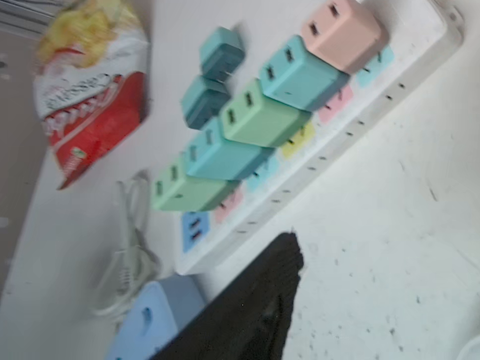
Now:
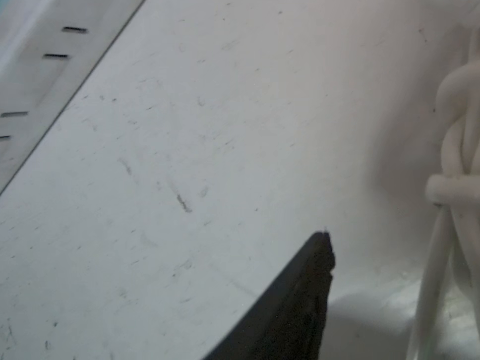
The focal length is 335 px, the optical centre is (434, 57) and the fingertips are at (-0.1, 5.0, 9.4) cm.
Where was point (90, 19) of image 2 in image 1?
[408, 82]
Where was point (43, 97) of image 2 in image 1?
[373, 117]
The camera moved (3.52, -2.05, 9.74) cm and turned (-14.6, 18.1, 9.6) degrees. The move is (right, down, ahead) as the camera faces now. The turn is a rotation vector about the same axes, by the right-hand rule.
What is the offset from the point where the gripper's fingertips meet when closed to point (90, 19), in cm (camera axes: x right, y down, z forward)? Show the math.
In image 1: (408, 82)
Lens distortion: small
Without the rotation = (408, 82) rotated by (14.6, -18.1, -9.6) degrees = (291, 8)
Shift in x = 291 − 90 = 201 px
Pixels from centre = 291 − 434 = -143 px
Depth = (focal length × move right − pixels from centre × move ahead) ÷ shift = (335 × 3.52 − (-143) × 9.74) ÷ 201 = (1179.2 − (-1392.82)) ÷ 201 = 2572.02 ÷ 201 = 12.8 cm
Right of the camera = (x − centre x) × depth ÷ focal length = (90 − 434) × 12.8 ÷ 335 = -13.1 cm
Down from the camera = (y − centre y) × depth ÷ focal length = (19 − 57) × 12.8 ÷ 335 = -1.5 cm
From the fingertips = (right, down, depth) − fingertips = (-13.1, -1.5, 12.8) − (-0.1, 5.0, 9.4) = (-13.0, -6.5, 3.4) cm
Would closing now pinch that exact spot? no
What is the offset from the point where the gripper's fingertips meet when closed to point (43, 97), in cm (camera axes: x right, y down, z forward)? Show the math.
In image 1: (373, 117)
Lens distortion: small
Without the rotation = (373, 117) rotated by (14.6, -18.1, -9.6) degrees = (260, 52)
Shift in x = 260 − 43 = 217 px
Pixels from centre = 260 − 434 = -174 px
Depth = (focal length × move right − pixels from centre × move ahead) ÷ shift = (335 × 3.52 − (-174) × 9.74) ÷ 217 = (1179.2 − (-1694.76)) ÷ 217 = 2873.96 ÷ 217 = 13.2 cm
Right of the camera = (x − centre x) × depth ÷ focal length = (43 − 434) × 13.2 ÷ 335 = -15.4 cm
Down from the camera = (y − centre y) × depth ÷ focal length = (97 − 57) × 13.2 ÷ 335 = 1.6 cm
From the fingertips = (right, down, depth) − fingertips = (-15.4, 1.6, 13.2) − (-0.1, 5.0, 9.4) = (-15.3, -3.4, 3.8) cm
Would closing now pinch that exact spot? no
